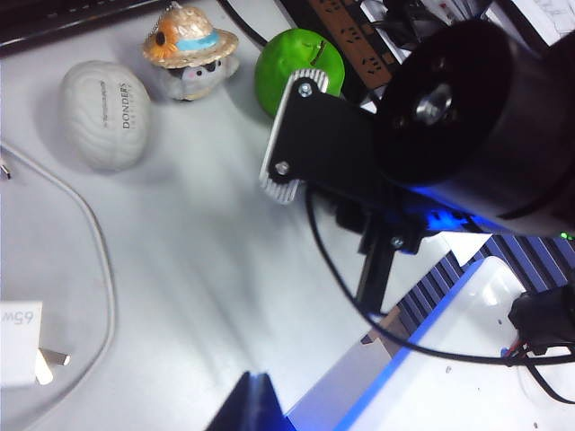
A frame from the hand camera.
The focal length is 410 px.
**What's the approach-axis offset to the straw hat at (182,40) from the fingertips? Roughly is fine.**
26cm

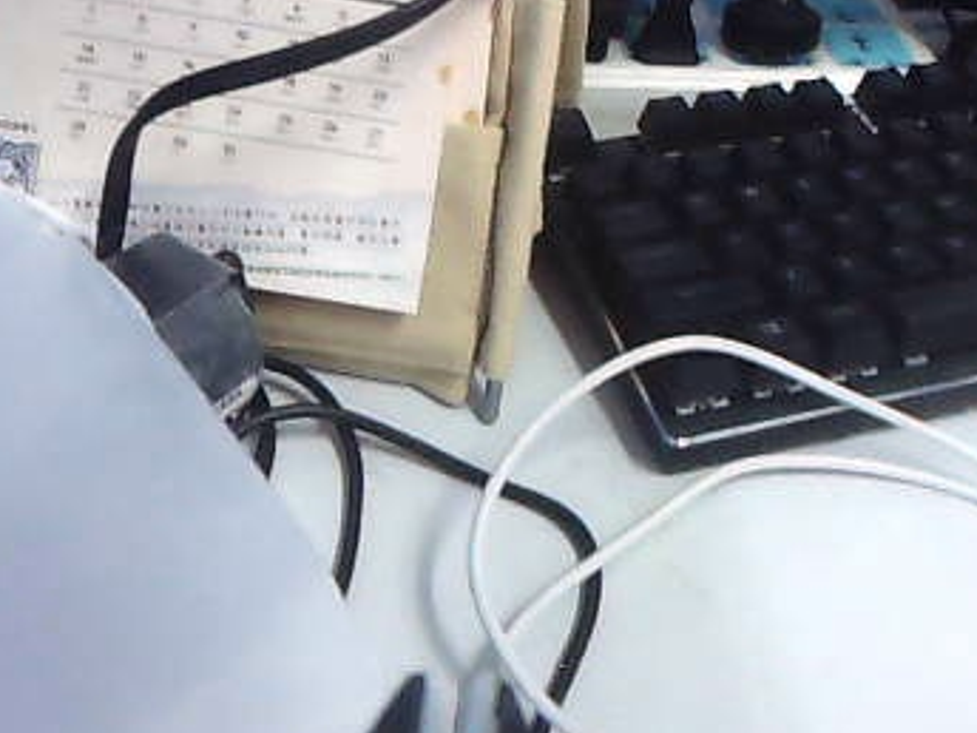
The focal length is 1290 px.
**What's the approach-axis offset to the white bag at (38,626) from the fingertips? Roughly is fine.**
11cm

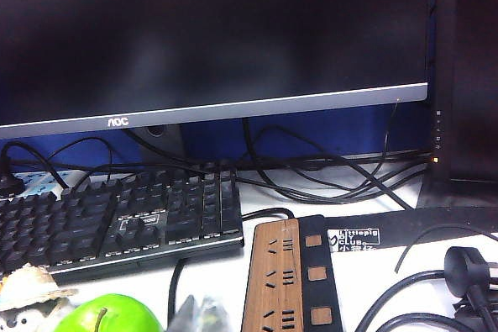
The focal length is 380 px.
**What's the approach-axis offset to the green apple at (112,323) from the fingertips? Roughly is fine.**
9cm

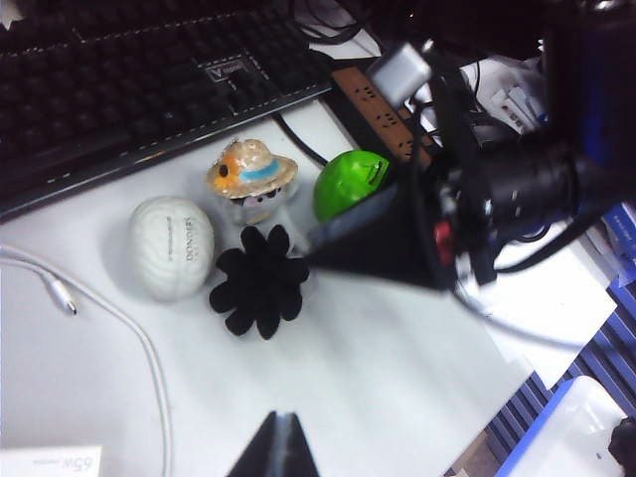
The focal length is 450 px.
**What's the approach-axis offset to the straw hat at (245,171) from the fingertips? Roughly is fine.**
27cm

